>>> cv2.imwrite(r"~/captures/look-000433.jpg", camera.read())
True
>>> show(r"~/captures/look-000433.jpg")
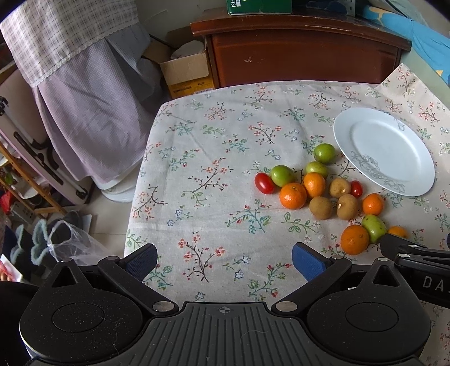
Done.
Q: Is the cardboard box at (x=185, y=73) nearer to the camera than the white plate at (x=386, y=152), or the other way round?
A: The white plate.
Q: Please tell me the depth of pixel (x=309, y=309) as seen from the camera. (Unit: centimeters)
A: 6.1 centimeters.
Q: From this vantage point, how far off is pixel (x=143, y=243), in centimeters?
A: 23.8 centimeters.
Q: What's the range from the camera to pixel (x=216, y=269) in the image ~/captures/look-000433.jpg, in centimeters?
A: 21.5 centimeters.
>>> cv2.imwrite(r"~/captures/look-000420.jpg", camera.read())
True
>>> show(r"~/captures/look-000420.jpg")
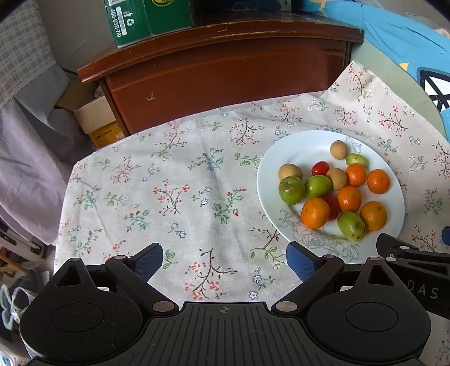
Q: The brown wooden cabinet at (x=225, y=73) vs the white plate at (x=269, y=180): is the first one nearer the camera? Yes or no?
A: No.
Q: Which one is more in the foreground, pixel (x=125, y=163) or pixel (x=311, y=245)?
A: Pixel (x=311, y=245).
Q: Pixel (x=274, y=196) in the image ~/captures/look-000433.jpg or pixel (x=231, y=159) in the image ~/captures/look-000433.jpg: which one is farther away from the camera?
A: Pixel (x=231, y=159) in the image ~/captures/look-000433.jpg.
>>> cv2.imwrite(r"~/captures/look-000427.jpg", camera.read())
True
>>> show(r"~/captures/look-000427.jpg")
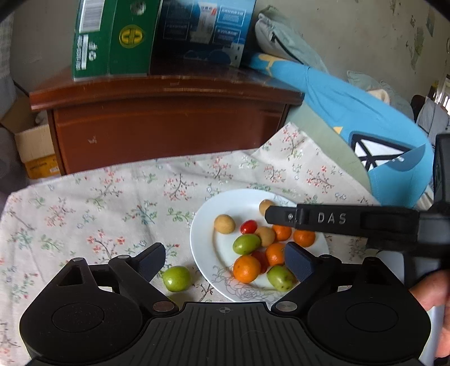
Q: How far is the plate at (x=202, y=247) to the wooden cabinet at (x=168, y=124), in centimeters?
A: 20.7 centimeters.
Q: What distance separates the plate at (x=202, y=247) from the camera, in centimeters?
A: 25.5 centimeters.
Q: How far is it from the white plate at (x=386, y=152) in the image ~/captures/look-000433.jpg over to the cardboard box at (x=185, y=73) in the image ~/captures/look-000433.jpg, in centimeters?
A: 49.7 centimeters.
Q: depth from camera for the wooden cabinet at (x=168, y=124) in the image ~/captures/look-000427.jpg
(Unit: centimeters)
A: 32.6 centimeters.
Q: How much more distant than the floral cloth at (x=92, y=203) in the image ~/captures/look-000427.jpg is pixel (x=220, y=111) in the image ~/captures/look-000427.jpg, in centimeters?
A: 7.8 centimeters.
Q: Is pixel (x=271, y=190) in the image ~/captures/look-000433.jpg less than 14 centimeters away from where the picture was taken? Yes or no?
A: No.
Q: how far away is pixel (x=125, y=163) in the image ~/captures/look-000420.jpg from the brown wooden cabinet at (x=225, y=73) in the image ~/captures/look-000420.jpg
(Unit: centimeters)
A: 21.9 centimeters.
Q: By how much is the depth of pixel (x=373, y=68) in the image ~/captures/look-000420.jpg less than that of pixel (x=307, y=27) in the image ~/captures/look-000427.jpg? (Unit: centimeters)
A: 37.1 centimeters.
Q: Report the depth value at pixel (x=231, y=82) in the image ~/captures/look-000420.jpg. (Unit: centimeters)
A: 31.4 centimeters.
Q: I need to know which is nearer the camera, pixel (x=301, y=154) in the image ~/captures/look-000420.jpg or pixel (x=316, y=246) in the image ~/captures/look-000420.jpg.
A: Pixel (x=316, y=246) in the image ~/captures/look-000420.jpg.
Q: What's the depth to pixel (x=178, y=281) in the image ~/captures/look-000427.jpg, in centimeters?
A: 20.7 centimeters.
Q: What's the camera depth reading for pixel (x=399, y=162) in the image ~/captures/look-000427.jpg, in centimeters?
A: 24.1 centimeters.
